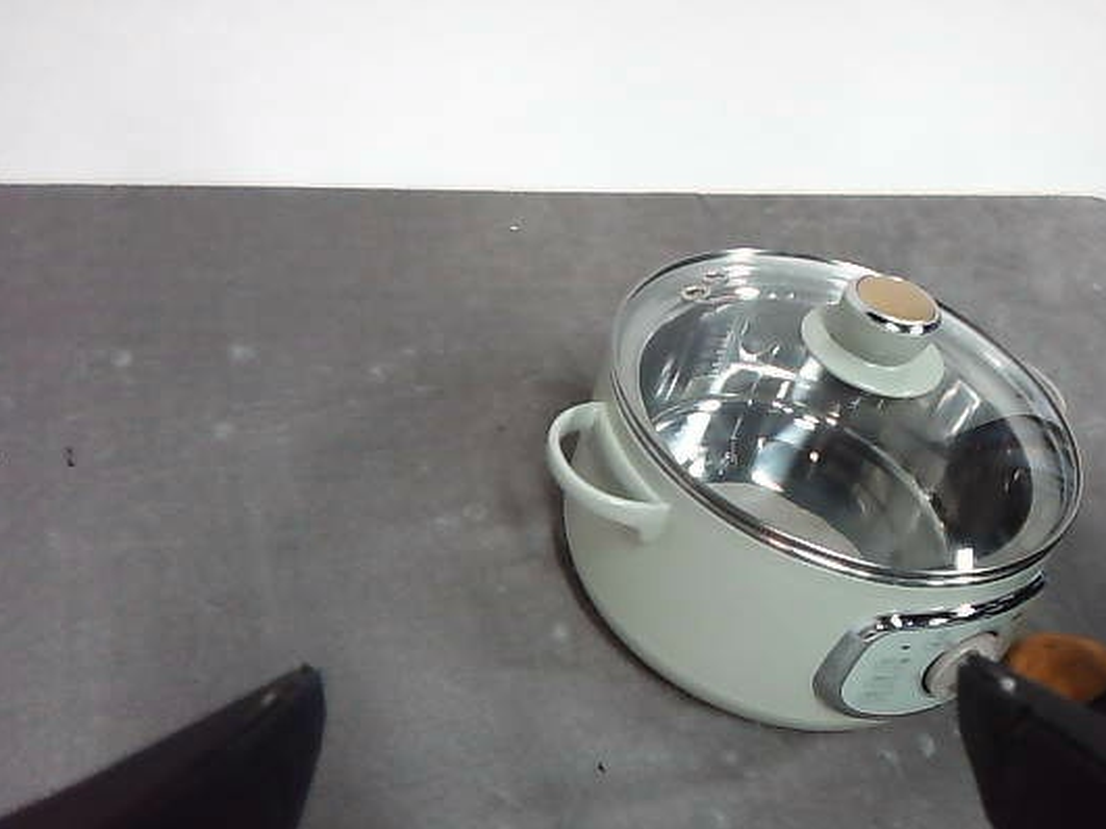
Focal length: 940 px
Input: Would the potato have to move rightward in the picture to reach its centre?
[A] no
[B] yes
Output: A
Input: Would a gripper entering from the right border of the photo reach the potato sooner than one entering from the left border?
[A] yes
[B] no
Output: A
